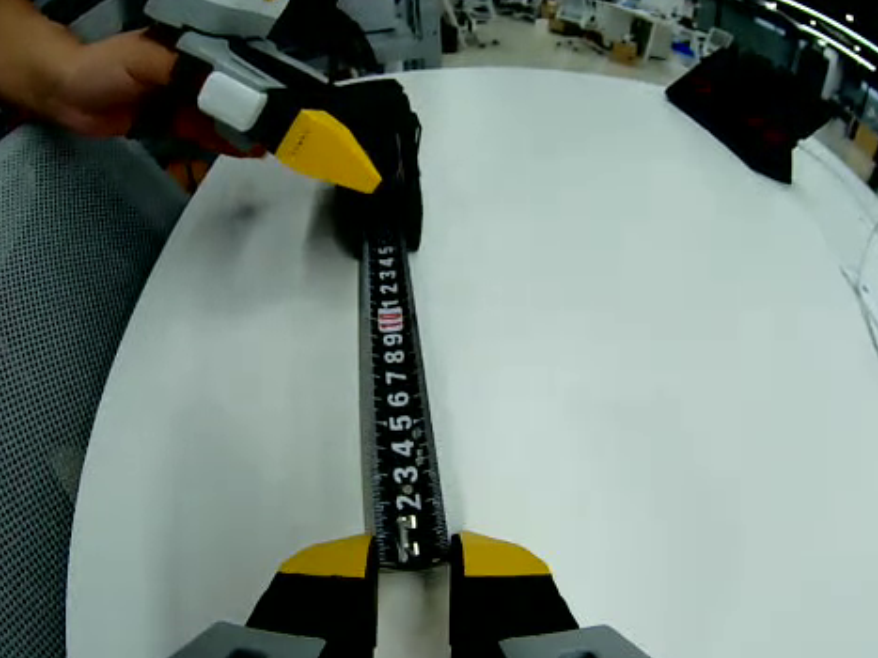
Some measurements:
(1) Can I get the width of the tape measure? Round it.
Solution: roughly 1 inch
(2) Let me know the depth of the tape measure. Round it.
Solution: roughly 5 inches
